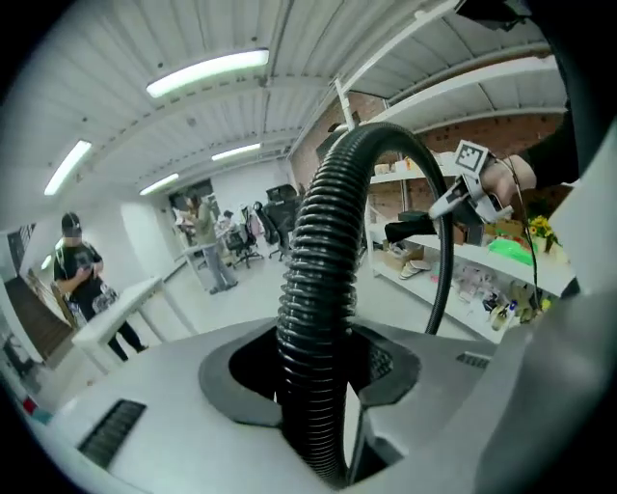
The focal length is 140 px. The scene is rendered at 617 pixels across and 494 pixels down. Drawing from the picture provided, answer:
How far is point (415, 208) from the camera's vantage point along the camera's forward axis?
4.681 ft

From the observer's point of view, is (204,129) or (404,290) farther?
(204,129)

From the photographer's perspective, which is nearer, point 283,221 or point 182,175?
point 283,221

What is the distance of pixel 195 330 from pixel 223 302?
642 mm

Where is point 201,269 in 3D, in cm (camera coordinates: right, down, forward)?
(-280.9, 61.1, 325.5)

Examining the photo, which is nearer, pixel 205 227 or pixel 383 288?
pixel 383 288

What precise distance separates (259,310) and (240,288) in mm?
739

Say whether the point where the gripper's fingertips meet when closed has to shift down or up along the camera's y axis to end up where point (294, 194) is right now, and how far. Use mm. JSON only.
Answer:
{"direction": "up", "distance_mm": 612}

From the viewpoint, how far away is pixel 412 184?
4.410 feet

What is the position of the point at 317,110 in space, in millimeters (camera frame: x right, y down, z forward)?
(143, -2588, 2176)

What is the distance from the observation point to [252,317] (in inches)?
56.01

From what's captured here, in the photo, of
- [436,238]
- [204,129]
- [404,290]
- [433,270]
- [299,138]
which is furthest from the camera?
[299,138]

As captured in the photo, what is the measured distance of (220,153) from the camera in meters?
2.85

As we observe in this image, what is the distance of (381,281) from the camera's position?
1.47 m

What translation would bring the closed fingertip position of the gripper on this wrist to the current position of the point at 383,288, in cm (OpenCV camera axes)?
(73.6, 38.3, 125.2)

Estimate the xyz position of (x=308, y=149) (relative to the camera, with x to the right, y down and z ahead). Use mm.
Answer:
(-30, -2528, 3376)

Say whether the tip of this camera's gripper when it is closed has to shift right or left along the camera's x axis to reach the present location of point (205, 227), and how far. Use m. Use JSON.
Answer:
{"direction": "left", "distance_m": 1.451}

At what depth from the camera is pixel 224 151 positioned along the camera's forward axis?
2880 millimetres

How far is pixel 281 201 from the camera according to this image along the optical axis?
1.48m

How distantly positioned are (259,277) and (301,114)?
12.181ft

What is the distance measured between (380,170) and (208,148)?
421.7cm

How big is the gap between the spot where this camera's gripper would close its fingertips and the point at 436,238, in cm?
103.9

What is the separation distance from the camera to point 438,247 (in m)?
0.73

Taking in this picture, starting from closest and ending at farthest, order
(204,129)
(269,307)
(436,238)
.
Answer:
1. (436,238)
2. (269,307)
3. (204,129)

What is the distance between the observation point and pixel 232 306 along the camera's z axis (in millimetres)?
1669

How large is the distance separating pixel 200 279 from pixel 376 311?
2686 mm

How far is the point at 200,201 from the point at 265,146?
10.913 ft
